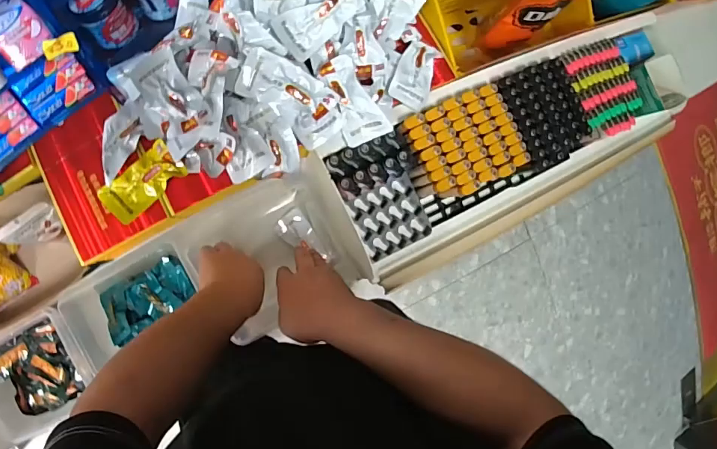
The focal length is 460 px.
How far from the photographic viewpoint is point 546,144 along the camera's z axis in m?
0.477

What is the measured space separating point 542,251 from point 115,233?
1.343 m

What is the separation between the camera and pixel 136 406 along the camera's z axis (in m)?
0.286

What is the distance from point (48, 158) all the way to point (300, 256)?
317 mm

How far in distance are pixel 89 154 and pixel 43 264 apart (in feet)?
0.632

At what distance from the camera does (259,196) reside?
2.173 ft

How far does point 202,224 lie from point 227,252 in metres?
0.097

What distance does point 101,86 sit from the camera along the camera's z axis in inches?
15.33

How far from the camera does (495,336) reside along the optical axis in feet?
4.611

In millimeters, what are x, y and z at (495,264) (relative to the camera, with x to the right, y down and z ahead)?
(443, 115, 1416)

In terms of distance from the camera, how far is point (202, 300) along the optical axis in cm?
43.2

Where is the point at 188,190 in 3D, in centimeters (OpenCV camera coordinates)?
(-16.2, -3.5, 42.0)

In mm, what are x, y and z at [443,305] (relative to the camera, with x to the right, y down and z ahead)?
(269, 242, 1390)

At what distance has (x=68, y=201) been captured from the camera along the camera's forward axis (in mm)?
398

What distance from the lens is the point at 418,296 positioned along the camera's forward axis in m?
1.374

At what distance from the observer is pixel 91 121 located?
40.3 centimetres
